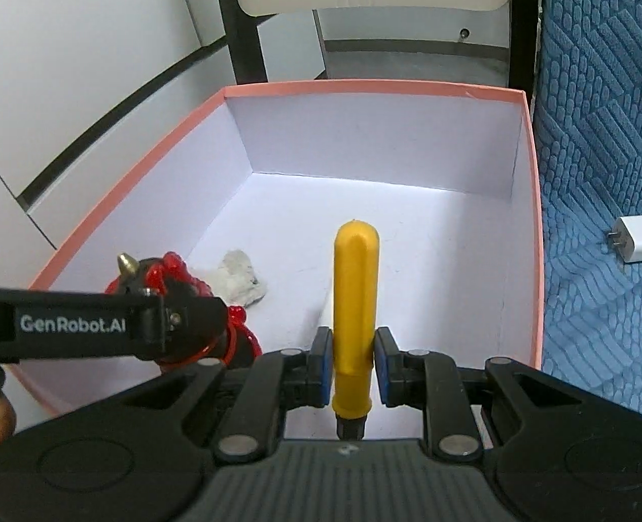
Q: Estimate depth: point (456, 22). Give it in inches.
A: 53.1
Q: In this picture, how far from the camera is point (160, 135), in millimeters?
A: 546
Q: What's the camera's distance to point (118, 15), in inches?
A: 15.3
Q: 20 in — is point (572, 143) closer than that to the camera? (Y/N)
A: Y
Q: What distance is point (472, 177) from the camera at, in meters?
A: 0.344
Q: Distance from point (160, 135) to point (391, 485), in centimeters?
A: 61.4
